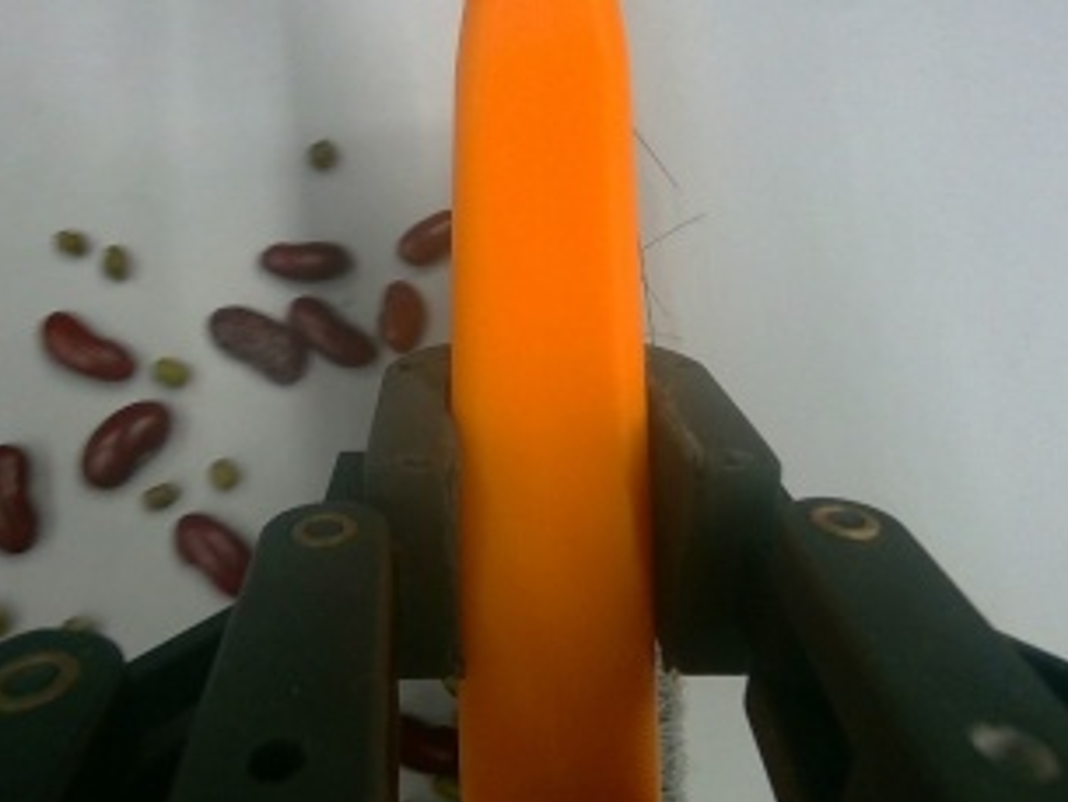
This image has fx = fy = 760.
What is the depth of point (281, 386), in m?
0.132
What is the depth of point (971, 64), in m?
0.202
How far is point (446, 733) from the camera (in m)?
0.118
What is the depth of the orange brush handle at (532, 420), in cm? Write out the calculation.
True size ≈ 2.0 cm
Endpoints: (457, 422), (642, 418)
Apparent size = √((642 - 457)² + (422 - 418)²) = 185 px
Depth = focal length · true size / apparent size = 760 · 2.0 / 185 = 8.2 cm
